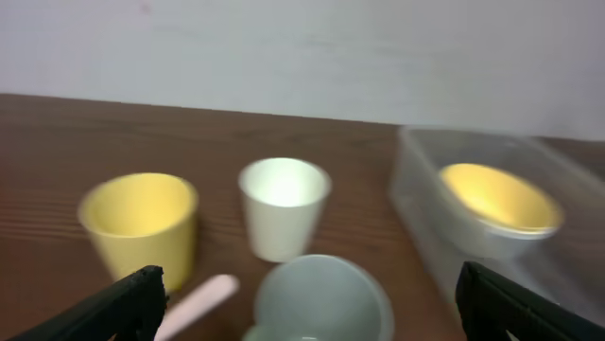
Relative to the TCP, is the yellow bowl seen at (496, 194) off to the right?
yes
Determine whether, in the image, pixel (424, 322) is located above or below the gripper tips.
Pixel (424, 322) appears below the gripper tips in the image.
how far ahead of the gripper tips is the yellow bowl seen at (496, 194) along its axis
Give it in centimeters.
The forward offset of the yellow bowl seen at (496, 194) from the gripper's fingertips along the gripper's axis is 26.2 centimetres.
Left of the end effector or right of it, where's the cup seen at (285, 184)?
Relative to my fingers, the cup seen at (285, 184) is on my left.
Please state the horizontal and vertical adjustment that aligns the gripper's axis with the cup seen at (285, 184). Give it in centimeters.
The sideways and vertical offset from the gripper's axis to the cup seen at (285, 184) is 2.0 centimetres left and 7.9 centimetres down.
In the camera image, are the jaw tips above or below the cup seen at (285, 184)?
In the camera image, the jaw tips are below the cup seen at (285, 184).
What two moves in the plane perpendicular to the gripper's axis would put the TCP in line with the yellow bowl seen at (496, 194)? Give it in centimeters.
The sideways and vertical offset from the gripper's axis to the yellow bowl seen at (496, 194) is 24.2 centimetres right and 12.3 centimetres down.
